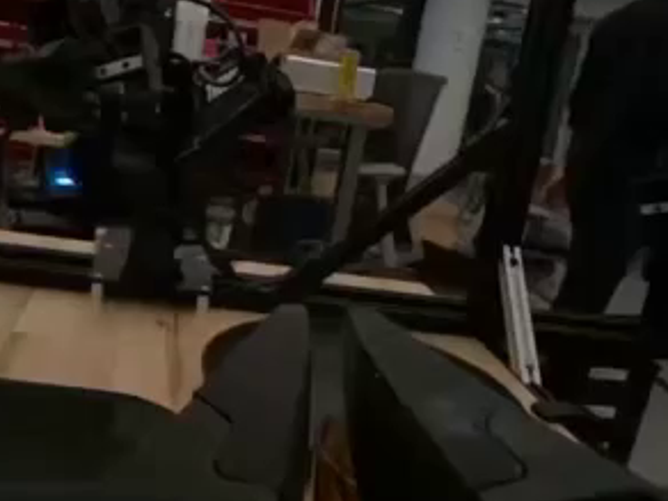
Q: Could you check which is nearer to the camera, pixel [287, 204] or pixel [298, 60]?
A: pixel [298, 60]
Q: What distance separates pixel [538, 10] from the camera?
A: about 743 millimetres
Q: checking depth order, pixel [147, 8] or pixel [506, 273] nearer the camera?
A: pixel [147, 8]
